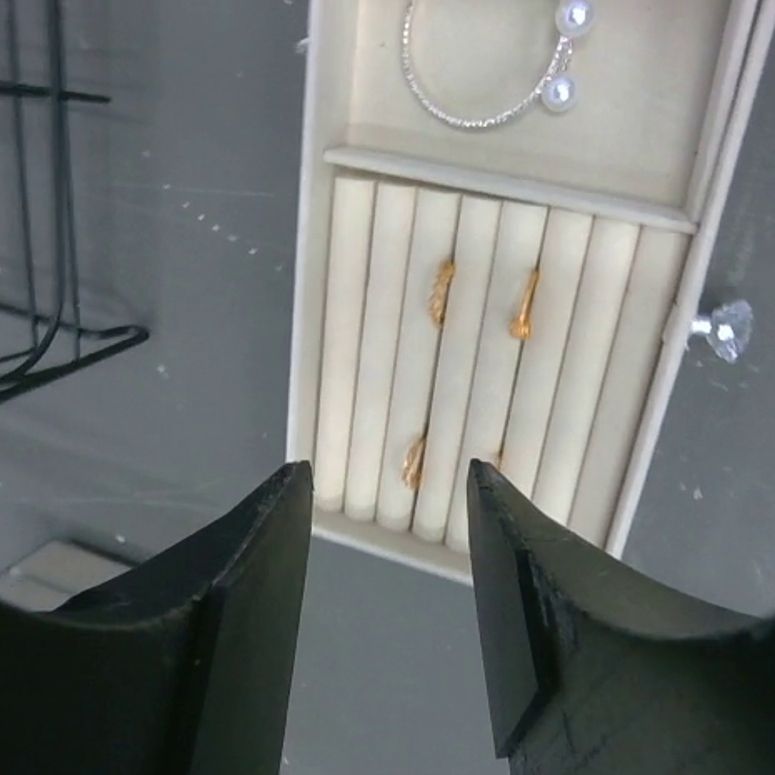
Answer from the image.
If the robot exchanged the positions of the small crystal knob at [727, 327] and the small pearl bead at [575, 27], would the small crystal knob at [727, 327] appear on the right or left of the small pearl bead at [575, 27]?
=> left
Exchanging the small pearl bead at [575, 27] with the small crystal knob at [727, 327], does the small crystal knob at [727, 327] travel toward the image's left or right side?
=> left
Does the part of the cream-lined box at [570, 222] lie within pixel columns width / 2 to width?
=> yes
